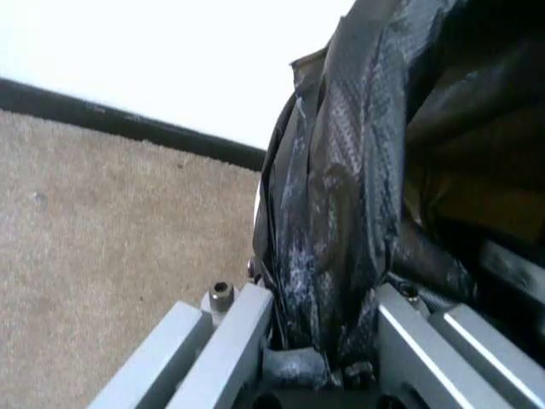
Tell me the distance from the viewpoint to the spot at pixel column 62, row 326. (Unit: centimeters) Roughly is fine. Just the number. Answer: 41
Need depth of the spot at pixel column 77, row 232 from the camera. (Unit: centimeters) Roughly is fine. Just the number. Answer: 47
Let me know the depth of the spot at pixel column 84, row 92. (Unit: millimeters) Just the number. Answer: 498
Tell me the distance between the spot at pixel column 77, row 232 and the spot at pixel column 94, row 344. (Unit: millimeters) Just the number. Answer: 148
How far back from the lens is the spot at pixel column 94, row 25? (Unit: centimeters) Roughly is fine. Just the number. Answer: 42
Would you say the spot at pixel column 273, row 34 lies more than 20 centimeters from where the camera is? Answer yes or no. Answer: Yes.
